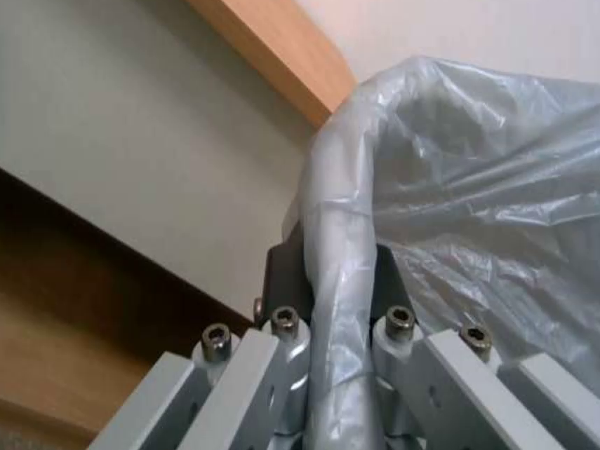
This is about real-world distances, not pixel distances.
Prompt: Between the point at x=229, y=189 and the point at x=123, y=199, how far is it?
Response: Roughly 73 millimetres in a straight line.

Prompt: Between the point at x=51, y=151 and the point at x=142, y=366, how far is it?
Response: Roughly 300 millimetres in a straight line.

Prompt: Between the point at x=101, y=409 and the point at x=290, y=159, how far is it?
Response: Roughly 337 millimetres in a straight line.

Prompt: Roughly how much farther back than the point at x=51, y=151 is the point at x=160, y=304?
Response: Looks like 307 millimetres.

